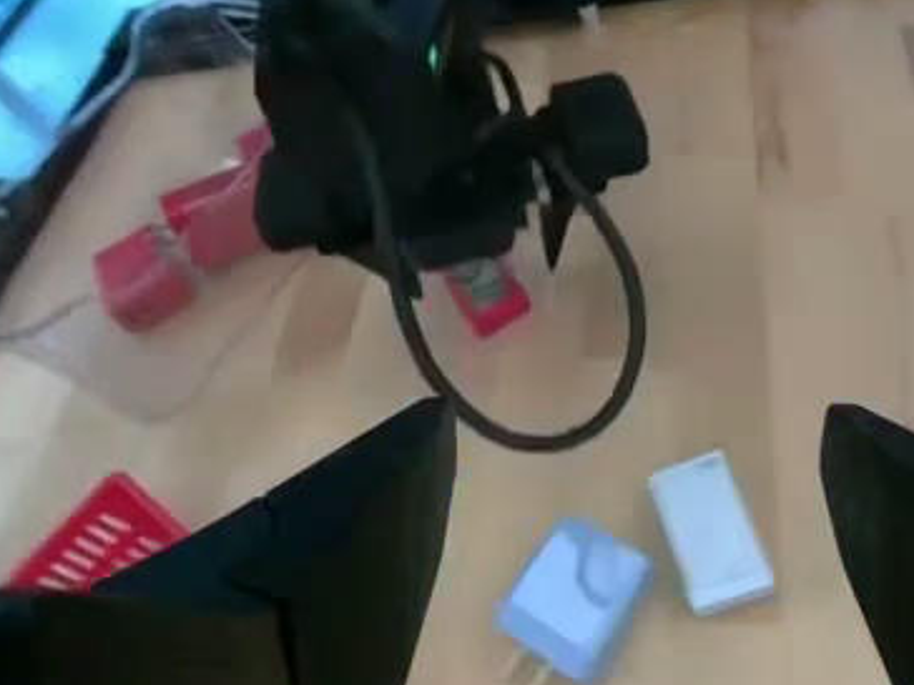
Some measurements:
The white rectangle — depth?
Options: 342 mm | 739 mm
342 mm
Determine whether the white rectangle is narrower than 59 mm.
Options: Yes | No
Yes
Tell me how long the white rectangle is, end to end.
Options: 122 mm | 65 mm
65 mm
